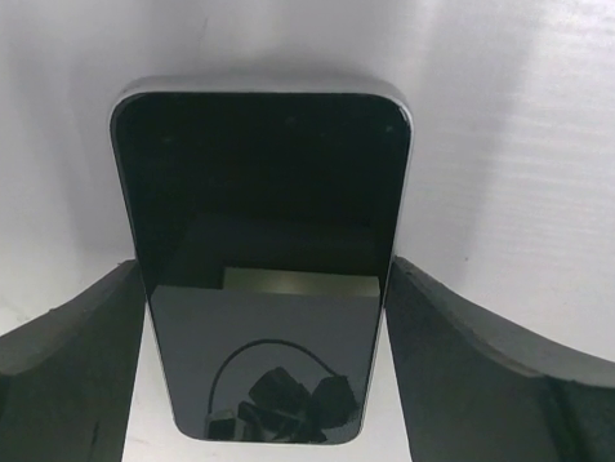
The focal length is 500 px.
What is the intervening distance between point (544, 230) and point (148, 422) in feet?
0.55

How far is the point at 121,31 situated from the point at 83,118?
2.7cm

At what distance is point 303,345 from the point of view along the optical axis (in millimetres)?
159

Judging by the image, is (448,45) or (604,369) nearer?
(604,369)

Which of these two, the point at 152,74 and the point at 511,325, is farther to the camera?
the point at 152,74

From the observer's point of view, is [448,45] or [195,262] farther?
[195,262]

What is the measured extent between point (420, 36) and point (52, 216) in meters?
0.11

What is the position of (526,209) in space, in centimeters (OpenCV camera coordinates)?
(5.7, -0.6, 13.5)

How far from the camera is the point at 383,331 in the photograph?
16.7cm

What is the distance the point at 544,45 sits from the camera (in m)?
0.11

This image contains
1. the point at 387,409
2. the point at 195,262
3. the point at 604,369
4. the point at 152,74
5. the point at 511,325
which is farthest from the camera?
the point at 387,409

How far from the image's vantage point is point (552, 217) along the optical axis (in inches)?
5.37

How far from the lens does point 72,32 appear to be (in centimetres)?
11.2

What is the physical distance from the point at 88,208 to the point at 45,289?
0.138 feet

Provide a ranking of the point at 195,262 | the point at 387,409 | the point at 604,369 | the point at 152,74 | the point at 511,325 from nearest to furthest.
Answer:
the point at 604,369
the point at 511,325
the point at 152,74
the point at 195,262
the point at 387,409

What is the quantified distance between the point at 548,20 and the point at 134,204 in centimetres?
10.5

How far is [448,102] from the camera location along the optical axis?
0.389ft

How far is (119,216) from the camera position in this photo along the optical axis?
144 mm

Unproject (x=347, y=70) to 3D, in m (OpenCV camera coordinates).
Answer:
(0.009, -0.037, 0.115)

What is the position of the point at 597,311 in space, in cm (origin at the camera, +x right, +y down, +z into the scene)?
(8.5, 2.4, 15.5)

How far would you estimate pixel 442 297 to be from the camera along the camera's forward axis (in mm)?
110

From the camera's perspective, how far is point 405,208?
0.449ft

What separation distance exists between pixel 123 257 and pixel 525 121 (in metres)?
0.12
